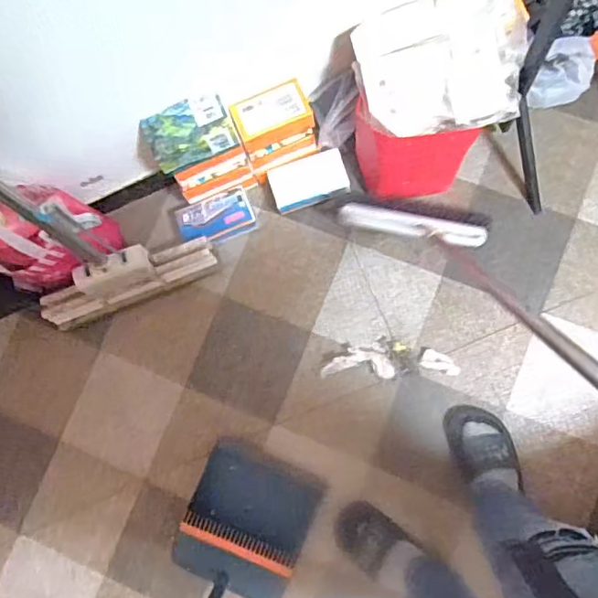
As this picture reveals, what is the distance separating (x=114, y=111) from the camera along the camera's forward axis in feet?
3.62

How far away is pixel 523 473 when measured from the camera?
3.748 ft

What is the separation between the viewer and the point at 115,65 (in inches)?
41.74

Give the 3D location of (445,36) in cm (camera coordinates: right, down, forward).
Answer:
(24.7, -44.3, 96.2)

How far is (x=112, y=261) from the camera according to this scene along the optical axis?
1.09 meters

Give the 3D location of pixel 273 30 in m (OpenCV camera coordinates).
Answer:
(-0.048, -0.512, 1.089)

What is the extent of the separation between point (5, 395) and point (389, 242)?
3.052 ft

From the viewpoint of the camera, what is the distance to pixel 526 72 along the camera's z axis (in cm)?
96.0

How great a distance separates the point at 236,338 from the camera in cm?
125.3

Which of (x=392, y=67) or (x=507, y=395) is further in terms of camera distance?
(x=507, y=395)

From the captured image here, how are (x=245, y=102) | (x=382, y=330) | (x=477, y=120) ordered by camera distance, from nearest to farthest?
(x=477, y=120)
(x=245, y=102)
(x=382, y=330)

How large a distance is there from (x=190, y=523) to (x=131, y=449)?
26.1 centimetres

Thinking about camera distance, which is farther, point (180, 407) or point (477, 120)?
point (180, 407)

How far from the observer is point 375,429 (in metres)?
1.18

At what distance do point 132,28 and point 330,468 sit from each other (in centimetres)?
92.6

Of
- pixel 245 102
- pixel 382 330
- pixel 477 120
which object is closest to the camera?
pixel 477 120

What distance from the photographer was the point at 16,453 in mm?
1291

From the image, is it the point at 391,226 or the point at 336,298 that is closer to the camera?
the point at 391,226

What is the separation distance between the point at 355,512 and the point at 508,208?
2.311ft

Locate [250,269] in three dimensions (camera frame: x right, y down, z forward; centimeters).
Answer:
(-10.5, -6.5, 124.8)

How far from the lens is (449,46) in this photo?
3.151 feet

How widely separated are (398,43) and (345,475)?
2.700 ft

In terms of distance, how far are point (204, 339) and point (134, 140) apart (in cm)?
44.4
